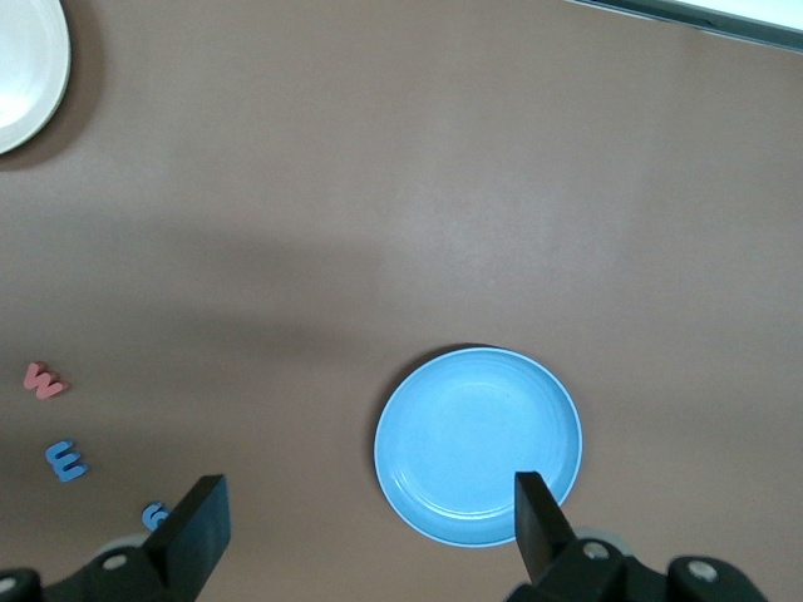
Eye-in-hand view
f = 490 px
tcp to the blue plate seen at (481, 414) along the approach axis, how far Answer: 11.8 in
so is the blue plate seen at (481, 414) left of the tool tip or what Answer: No
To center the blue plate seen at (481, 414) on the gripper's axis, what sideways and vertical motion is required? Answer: Right 3.5 in, down 3.3 in
